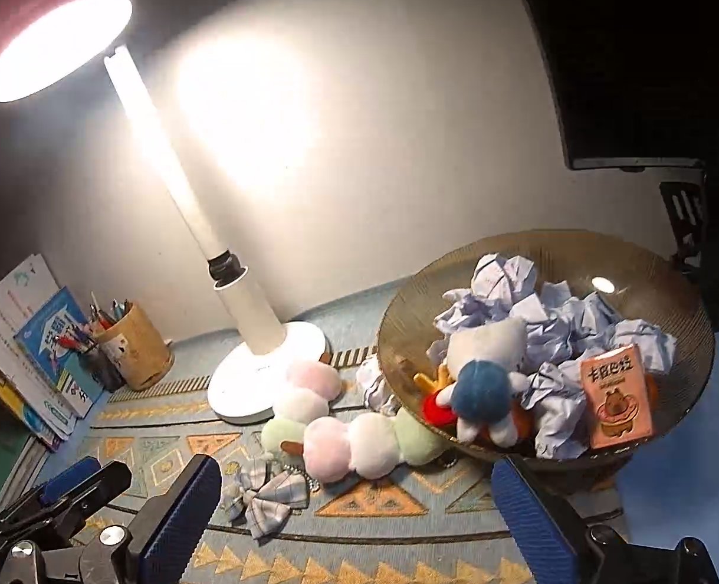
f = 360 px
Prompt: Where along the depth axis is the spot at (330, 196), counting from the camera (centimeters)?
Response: 40.1 centimeters

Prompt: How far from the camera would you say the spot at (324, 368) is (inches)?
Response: 13.4 inches

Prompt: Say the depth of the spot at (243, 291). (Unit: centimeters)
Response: 39.1 centimeters

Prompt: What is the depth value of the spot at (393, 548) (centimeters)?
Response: 19.6 centimeters

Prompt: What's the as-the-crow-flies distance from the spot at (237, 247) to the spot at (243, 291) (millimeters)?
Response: 87 millimeters

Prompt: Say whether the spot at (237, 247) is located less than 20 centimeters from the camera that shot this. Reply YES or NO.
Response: NO

